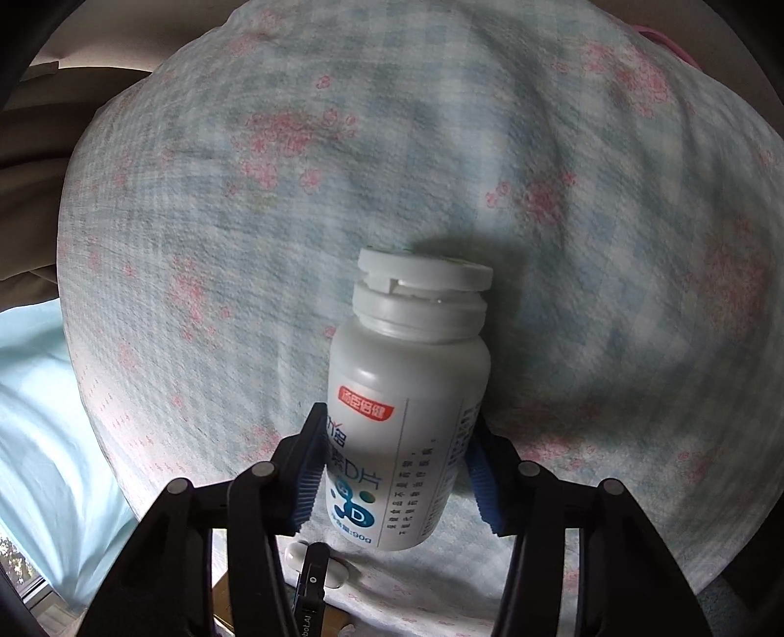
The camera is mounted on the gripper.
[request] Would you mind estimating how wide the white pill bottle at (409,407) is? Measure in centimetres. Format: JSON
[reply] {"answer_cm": 4.5}
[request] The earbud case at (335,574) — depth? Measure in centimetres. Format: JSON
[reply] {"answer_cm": 18.3}
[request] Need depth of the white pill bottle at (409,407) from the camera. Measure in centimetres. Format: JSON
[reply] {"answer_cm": 7.3}
